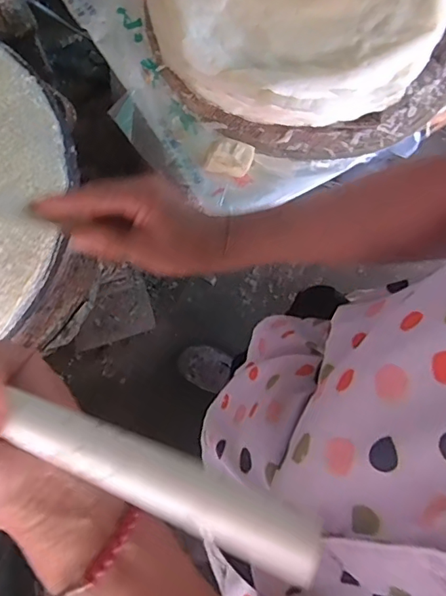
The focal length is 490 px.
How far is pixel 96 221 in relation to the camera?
0.342m

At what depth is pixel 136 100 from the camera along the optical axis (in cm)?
59.2

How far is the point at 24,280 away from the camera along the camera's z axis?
16.56 inches

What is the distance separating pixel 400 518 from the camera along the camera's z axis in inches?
10.20

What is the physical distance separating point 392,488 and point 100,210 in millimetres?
228

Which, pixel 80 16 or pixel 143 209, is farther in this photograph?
pixel 80 16

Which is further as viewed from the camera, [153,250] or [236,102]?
[236,102]

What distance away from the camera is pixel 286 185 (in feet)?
2.055

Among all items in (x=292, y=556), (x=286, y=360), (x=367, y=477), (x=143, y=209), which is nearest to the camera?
(x=292, y=556)

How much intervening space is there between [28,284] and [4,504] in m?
0.239

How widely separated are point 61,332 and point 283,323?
14.95 inches

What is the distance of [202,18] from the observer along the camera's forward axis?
21.58 inches

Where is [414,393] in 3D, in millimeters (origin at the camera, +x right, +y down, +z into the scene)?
(86, 39, 264)

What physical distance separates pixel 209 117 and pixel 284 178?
0.414 ft

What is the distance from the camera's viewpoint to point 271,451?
0.385 metres

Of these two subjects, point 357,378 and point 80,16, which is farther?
point 80,16

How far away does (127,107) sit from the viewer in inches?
23.24

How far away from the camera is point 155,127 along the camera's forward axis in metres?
0.595

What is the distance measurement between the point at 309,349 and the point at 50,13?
996 millimetres

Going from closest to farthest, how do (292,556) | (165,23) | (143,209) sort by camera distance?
(292,556), (143,209), (165,23)

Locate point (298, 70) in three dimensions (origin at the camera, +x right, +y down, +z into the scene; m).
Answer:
(0.091, -0.276, 0.567)

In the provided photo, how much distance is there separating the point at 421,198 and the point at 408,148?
46.3 centimetres

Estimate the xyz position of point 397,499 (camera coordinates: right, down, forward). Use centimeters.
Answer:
(7.4, 8.4, 26.2)
